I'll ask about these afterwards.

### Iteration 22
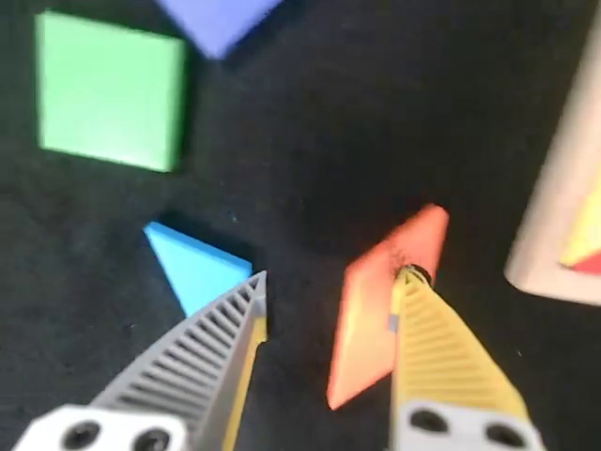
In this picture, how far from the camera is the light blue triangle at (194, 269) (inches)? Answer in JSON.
{"value_in": 5.0}

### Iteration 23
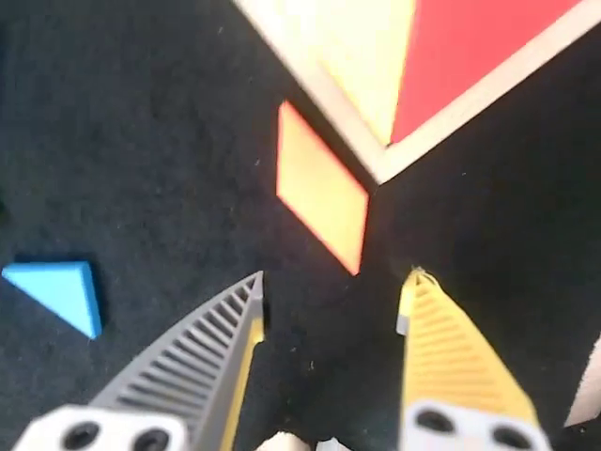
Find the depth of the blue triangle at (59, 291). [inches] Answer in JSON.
{"value_in": 7.0}
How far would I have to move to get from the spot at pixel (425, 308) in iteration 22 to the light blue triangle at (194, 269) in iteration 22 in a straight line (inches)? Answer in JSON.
{"value_in": 2.6}
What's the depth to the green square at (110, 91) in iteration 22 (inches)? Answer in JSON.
{"value_in": 4.3}
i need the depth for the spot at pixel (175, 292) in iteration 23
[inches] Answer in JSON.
{"value_in": 7.4}
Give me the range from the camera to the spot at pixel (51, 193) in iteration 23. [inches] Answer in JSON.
{"value_in": 6.8}
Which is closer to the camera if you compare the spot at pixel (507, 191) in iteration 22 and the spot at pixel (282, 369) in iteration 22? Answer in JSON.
{"value": "spot at pixel (507, 191) in iteration 22"}
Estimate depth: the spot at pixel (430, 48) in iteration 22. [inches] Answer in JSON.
{"value_in": 4.6}
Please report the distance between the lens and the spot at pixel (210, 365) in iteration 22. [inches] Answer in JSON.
{"value_in": 3.6}
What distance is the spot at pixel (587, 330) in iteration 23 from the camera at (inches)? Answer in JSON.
{"value_in": 7.7}
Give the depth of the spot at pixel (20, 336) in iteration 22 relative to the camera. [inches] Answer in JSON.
{"value_in": 5.7}
